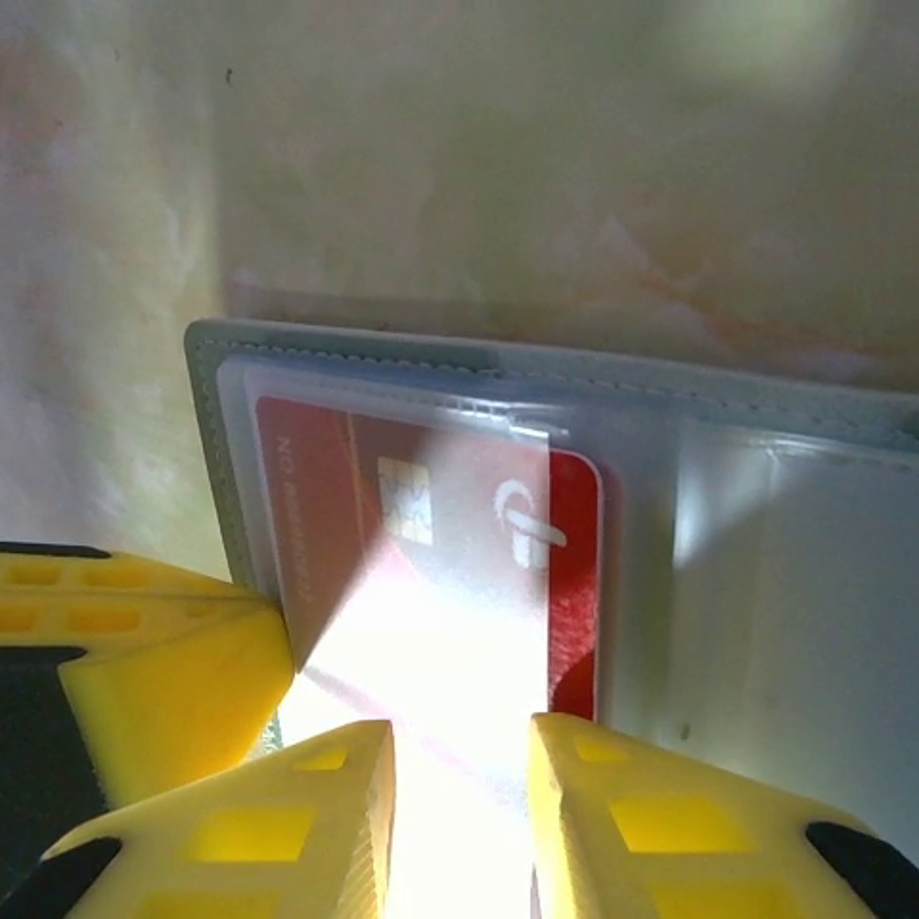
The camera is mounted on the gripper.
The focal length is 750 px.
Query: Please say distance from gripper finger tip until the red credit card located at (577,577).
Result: 28 millimeters
